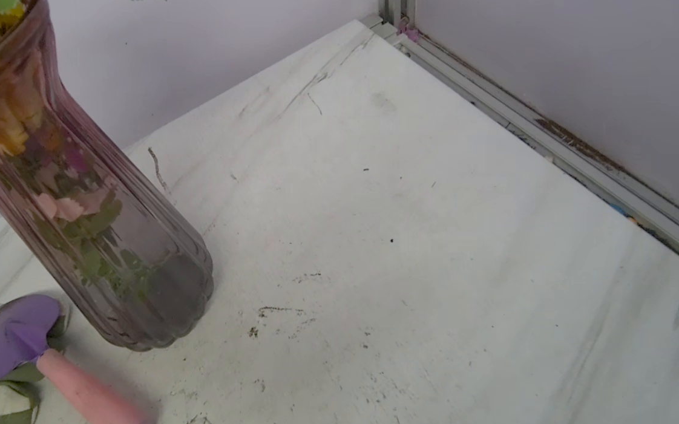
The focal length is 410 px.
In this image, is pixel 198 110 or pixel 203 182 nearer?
pixel 203 182

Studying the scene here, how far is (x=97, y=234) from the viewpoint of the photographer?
8.21 inches

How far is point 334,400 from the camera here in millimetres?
257

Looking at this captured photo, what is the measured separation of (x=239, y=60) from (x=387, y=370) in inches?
14.33

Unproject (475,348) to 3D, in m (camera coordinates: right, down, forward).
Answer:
(0.082, 0.081, 0.271)

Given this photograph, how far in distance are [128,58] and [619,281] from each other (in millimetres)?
448

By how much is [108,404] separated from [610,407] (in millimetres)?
297

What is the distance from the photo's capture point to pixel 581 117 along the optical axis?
0.412 metres

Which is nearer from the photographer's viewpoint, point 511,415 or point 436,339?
point 511,415

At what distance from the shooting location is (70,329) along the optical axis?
302 millimetres

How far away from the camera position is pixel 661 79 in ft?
1.142

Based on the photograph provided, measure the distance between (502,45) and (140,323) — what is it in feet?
1.349

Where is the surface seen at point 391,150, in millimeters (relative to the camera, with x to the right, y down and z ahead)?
(41, -48, 379)

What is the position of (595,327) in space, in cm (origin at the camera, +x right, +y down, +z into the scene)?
(14.8, 6.6, 27.4)

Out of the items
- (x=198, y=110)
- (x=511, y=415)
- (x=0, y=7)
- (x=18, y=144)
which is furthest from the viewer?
(x=198, y=110)

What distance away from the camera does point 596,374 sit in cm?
25.8

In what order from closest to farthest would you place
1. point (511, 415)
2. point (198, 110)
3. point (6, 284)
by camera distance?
point (511, 415), point (6, 284), point (198, 110)

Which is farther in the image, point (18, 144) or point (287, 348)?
point (287, 348)

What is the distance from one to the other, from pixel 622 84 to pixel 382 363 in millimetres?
277

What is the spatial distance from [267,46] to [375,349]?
0.356 metres

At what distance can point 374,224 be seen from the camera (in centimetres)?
33.5

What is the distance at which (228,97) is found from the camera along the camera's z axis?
0.456 m

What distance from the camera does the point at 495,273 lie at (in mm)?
302
